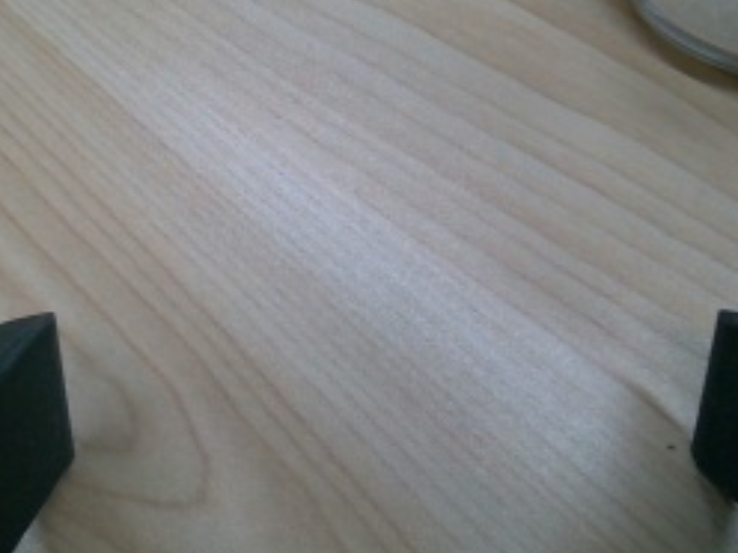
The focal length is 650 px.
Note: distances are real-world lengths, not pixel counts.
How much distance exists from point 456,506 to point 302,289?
0.05m

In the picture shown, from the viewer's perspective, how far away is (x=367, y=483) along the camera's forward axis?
11.5 centimetres

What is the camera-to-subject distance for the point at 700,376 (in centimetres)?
12.6

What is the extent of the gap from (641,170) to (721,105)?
27 mm

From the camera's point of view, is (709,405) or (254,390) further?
(254,390)

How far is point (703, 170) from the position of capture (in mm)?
145

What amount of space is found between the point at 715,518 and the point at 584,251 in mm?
54

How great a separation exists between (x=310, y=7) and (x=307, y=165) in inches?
1.96

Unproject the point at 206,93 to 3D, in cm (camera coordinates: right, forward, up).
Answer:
(-3.9, 15.4, 4.4)

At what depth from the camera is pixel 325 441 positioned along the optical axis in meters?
0.12

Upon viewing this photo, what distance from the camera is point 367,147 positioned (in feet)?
0.48

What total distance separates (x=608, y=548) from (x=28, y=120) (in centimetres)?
15.5

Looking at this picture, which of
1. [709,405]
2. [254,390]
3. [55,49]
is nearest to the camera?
[709,405]

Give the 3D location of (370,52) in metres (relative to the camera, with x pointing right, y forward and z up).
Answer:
(0.000, 0.160, 0.055)

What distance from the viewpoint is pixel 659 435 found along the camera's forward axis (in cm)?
12.0

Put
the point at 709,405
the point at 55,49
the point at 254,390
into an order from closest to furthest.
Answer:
the point at 709,405, the point at 254,390, the point at 55,49

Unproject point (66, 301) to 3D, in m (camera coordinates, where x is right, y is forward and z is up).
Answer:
(-0.063, 0.131, -0.005)

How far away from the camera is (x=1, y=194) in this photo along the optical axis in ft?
0.47

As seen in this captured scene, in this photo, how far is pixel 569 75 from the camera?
157 mm

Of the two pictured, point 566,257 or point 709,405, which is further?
point 566,257

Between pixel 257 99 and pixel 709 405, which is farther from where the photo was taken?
pixel 257 99

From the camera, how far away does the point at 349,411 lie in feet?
0.40

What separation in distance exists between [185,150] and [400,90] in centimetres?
5.2
